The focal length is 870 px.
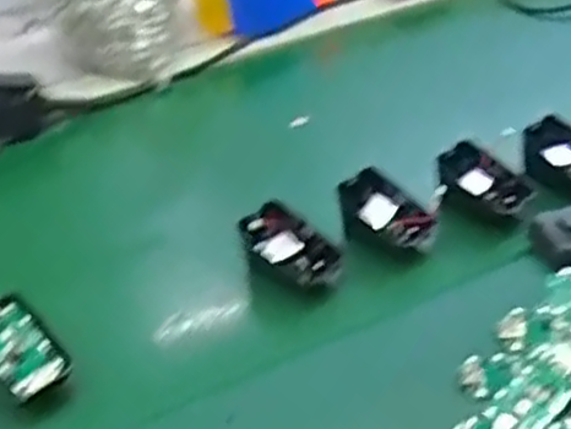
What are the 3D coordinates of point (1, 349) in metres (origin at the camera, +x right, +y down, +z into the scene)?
(-0.169, 0.081, 0.521)

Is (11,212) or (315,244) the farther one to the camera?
(11,212)

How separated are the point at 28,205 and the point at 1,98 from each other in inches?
4.22

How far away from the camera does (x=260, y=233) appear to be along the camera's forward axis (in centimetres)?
58.4

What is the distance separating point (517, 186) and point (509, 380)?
0.189 meters

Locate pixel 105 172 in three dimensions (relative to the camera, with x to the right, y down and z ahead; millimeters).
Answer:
(-175, -41, 850)

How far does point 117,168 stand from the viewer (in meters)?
0.854

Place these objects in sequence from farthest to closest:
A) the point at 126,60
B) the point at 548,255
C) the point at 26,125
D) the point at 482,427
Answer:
the point at 126,60 > the point at 26,125 > the point at 548,255 > the point at 482,427

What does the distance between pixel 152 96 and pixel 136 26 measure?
6.8cm

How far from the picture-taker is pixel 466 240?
0.638 m

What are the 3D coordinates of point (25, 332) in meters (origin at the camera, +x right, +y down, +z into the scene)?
(-0.158, 0.072, 0.529)

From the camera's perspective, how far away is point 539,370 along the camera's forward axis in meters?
0.501

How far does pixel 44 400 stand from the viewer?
0.514 metres

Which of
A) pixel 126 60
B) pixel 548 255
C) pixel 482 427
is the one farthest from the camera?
pixel 126 60

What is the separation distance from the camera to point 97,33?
84.1cm

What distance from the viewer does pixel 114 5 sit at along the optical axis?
835 mm

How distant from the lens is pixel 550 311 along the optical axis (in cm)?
53.0

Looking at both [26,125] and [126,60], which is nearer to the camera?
[26,125]

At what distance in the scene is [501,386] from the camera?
0.498 metres

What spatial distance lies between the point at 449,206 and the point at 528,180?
0.062 metres

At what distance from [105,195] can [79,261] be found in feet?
0.228

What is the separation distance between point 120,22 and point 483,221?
0.407 m
